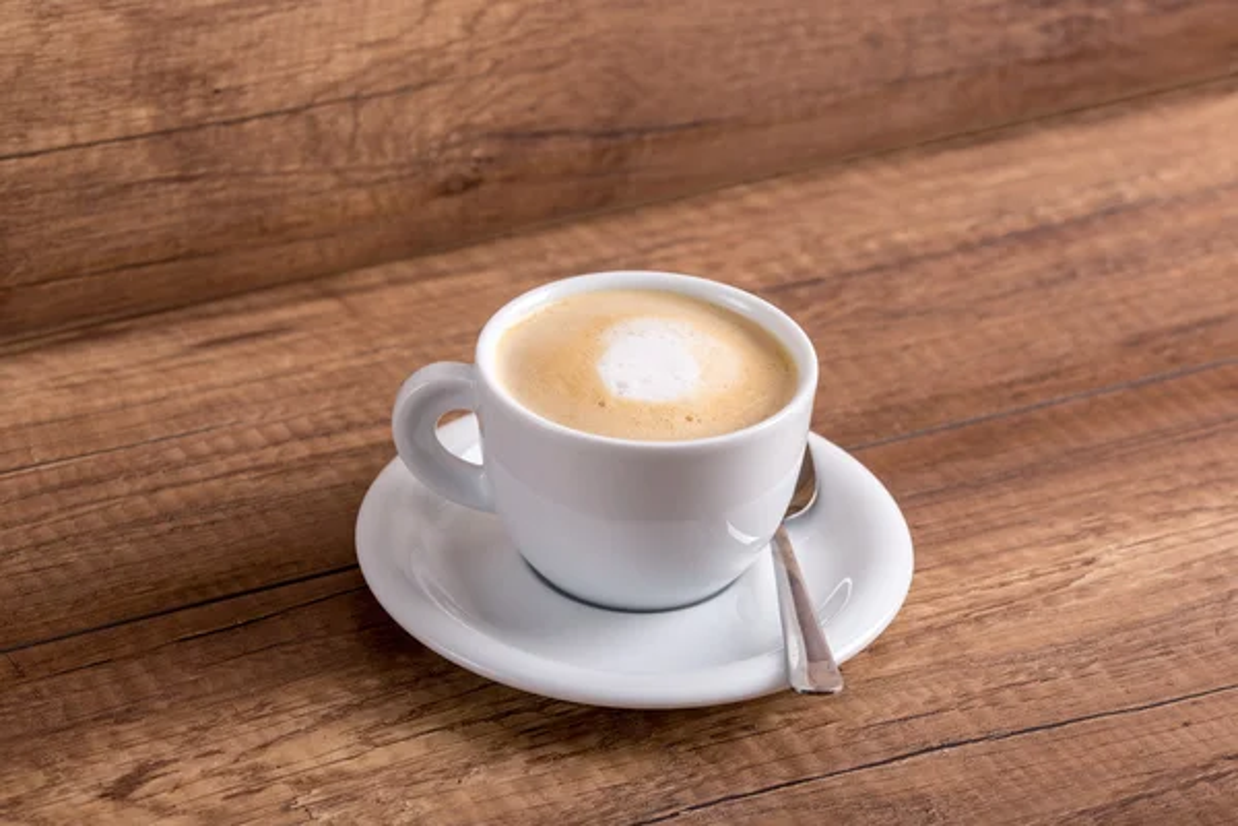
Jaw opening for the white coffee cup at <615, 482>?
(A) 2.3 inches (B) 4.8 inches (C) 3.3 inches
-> C
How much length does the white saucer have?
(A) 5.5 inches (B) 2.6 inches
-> A
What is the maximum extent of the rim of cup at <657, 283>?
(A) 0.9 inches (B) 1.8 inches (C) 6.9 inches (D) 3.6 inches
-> D
